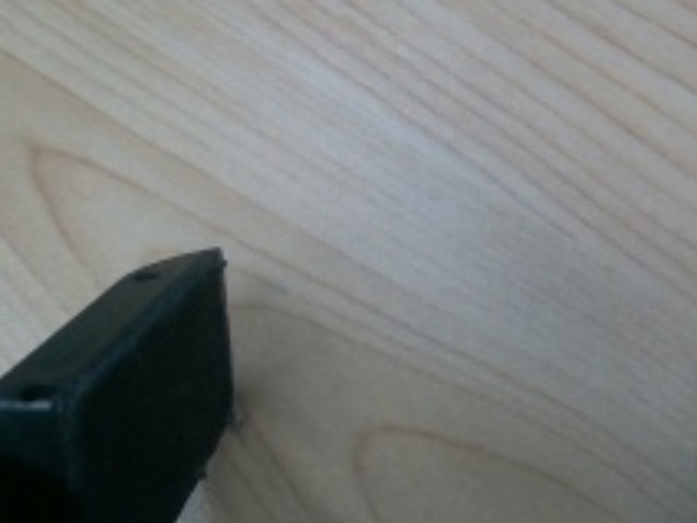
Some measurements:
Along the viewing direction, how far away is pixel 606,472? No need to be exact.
0.09 m
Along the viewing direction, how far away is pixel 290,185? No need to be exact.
0.12 m
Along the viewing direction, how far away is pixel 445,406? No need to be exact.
0.10 m
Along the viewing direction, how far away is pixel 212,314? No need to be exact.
0.09 m
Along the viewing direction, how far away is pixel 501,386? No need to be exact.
0.10 m
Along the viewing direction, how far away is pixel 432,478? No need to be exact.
0.09 m
